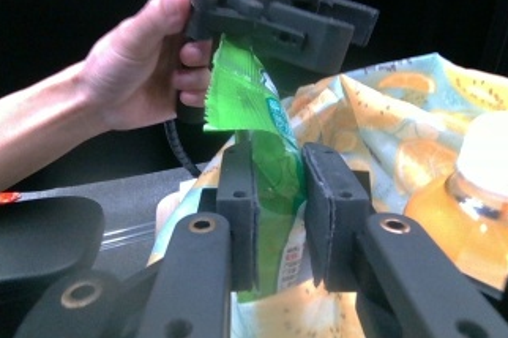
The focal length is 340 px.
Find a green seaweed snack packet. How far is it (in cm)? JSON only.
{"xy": [243, 108], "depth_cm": 10.8}
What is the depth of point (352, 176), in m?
0.088
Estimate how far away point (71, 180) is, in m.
1.331
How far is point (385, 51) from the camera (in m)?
1.318
